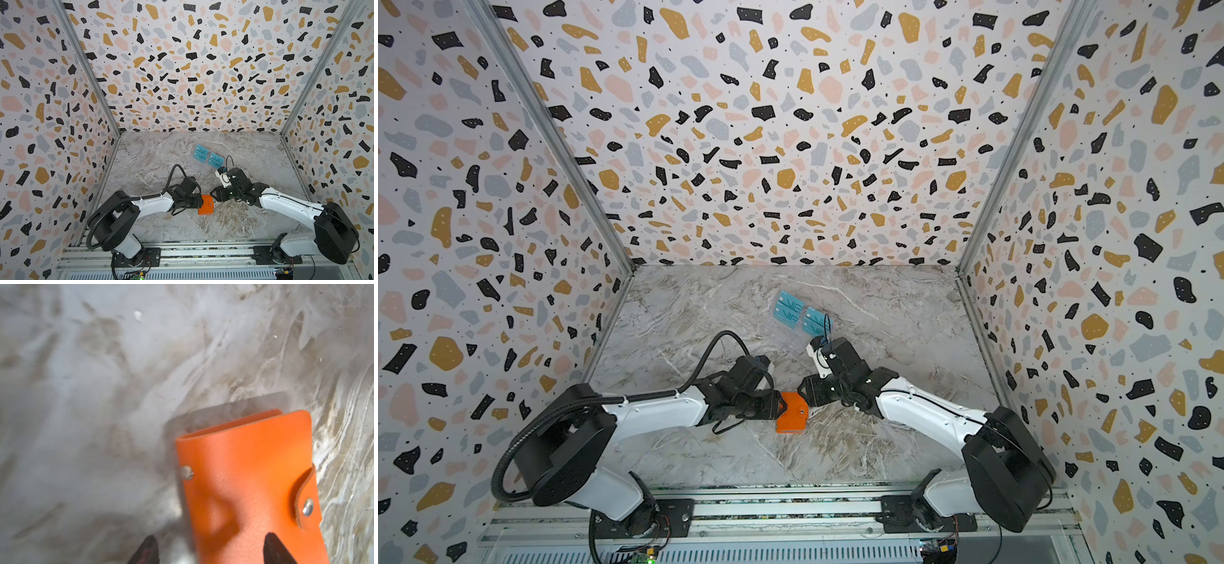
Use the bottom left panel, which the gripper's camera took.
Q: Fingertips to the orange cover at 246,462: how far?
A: 4.0 cm
